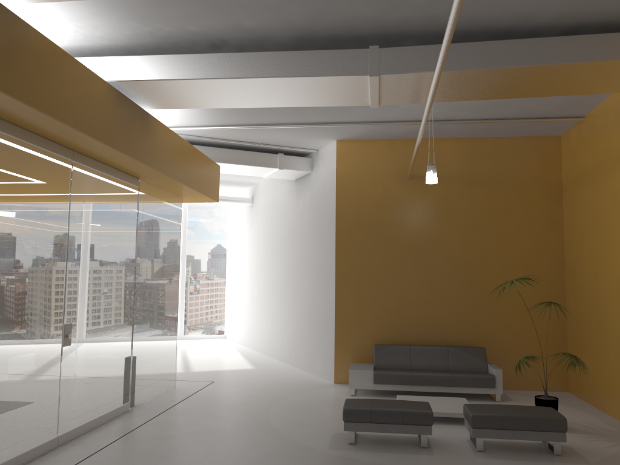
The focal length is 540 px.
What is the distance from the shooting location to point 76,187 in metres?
6.21

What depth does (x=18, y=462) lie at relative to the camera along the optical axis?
5.20 meters

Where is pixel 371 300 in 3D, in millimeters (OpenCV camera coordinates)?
(1119, 1241, 9780)

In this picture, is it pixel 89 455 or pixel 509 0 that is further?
pixel 89 455

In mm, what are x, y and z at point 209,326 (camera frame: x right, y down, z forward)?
(-3167, 2957, 16972)

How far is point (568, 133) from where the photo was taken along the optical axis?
30.4ft

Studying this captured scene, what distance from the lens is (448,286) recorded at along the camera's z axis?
9631 mm

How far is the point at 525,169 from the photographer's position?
380 inches

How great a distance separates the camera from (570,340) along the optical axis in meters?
9.17

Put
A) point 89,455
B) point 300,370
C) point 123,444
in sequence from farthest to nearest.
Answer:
point 300,370 > point 123,444 > point 89,455

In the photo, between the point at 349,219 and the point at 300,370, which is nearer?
the point at 349,219

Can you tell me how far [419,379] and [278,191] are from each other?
6182 millimetres

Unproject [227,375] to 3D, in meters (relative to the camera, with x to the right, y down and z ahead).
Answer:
(-1.61, 2.78, 10.46)

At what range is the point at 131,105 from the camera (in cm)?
648

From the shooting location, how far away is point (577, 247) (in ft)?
29.0

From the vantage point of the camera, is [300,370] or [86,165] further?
[300,370]

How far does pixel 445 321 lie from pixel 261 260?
19.2 ft

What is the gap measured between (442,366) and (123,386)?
5.07 meters

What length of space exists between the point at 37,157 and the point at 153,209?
113 inches

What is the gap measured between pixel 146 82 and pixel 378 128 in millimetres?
4475

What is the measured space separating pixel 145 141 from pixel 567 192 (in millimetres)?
7025

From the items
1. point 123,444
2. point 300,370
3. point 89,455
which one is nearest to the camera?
point 89,455

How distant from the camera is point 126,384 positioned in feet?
24.5
